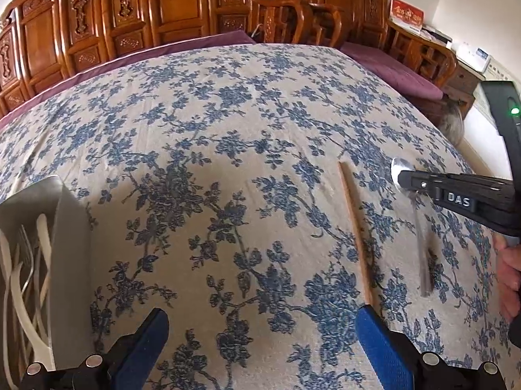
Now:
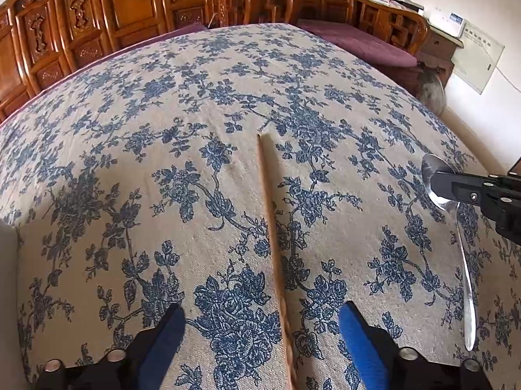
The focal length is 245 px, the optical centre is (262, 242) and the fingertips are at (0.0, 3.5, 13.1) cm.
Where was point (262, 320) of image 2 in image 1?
[355, 309]
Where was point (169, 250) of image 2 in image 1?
[280, 249]
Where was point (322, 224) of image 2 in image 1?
[390, 242]
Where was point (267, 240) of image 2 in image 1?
[356, 250]
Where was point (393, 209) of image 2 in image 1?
[434, 235]
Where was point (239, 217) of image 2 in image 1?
[334, 229]
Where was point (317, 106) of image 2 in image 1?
[377, 142]
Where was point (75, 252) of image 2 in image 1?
[174, 240]
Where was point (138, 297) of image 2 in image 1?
[253, 287]
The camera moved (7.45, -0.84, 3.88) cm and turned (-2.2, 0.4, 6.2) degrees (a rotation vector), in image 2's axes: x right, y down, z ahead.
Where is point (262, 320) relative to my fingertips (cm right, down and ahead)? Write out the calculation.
Same point in image 1: (355, 309)
Lens distortion: too large to triangulate
Depth: about 13.6 cm
Right of the camera: about 0.0 cm
Down from the camera: about 4.5 cm
From the fingertips = (right, down, depth) - fingertips = (0.0, 4.5, 13.6) - (0.0, 3.5, 13.1) = (0.0, 1.0, 0.5) cm
Would the fingertips close on that exact spot? maybe
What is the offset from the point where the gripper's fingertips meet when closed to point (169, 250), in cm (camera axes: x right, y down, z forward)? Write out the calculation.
Same point in image 1: (280, 249)
Lens distortion: small
With the camera's turn undone = (280, 249) rotated by (2.2, -0.4, -6.2) degrees = (278, 238)
Shift in x = 278 - 169 = 109 px
Pixels from centre = 278 - 262 = 16 px
Depth = (focal length * move right - pixels from centre * move ahead) / shift = (245 * 7.45 - 16 * 3.88) / 109 = (1825.25 - 62.08) / 109 = 1763.17 / 109 = 16.2 cm
Right of the camera: about -6.5 cm
Down from the camera: about 0.6 cm
From the fingertips = (right, down, depth) - fingertips = (-6.5, 0.6, 16.2) - (0.0, 3.5, 13.1) = (-6.5, -2.9, 3.1) cm
Would the fingertips close on that exact spot? no
